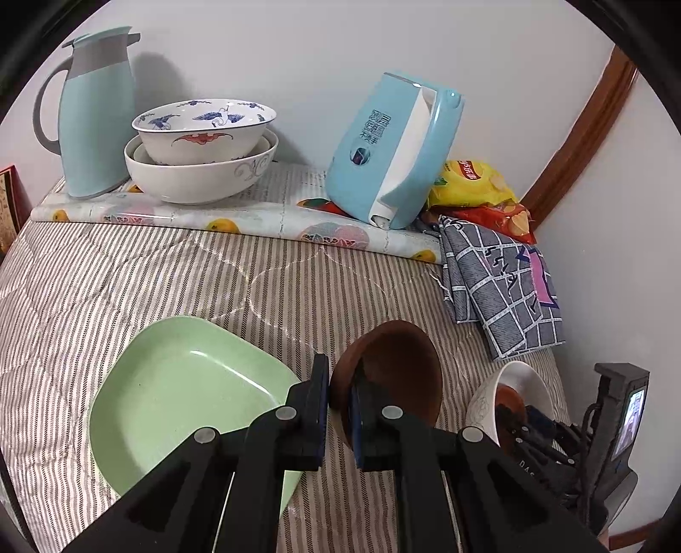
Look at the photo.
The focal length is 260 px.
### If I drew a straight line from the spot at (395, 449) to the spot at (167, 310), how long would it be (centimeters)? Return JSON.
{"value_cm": 21.5}

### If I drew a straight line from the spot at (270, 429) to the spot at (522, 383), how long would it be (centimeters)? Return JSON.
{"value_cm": 28.2}

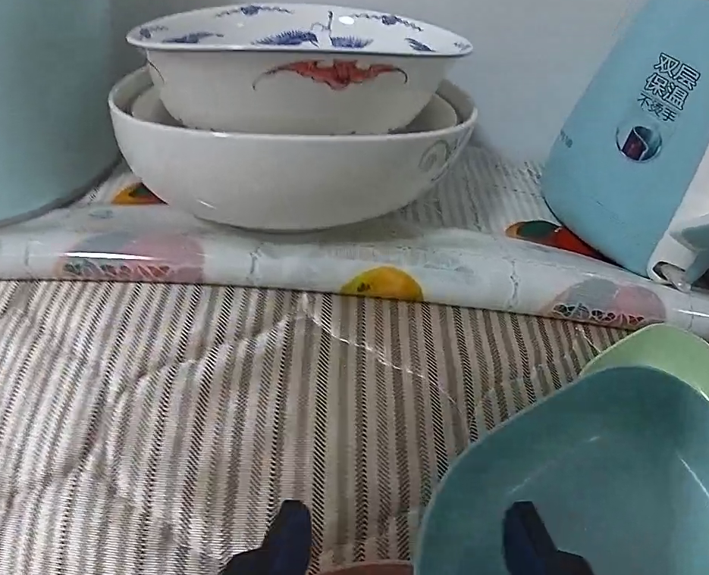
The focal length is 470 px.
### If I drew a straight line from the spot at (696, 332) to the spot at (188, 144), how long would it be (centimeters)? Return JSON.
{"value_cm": 28.7}

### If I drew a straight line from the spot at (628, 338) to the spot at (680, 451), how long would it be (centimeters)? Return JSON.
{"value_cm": 7.3}

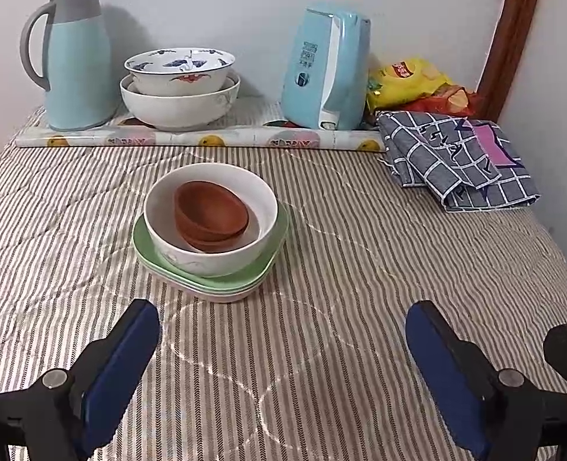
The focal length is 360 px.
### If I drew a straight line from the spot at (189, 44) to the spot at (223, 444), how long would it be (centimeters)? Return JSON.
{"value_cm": 62.1}

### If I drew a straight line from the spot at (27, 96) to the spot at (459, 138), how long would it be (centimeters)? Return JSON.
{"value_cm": 83.2}

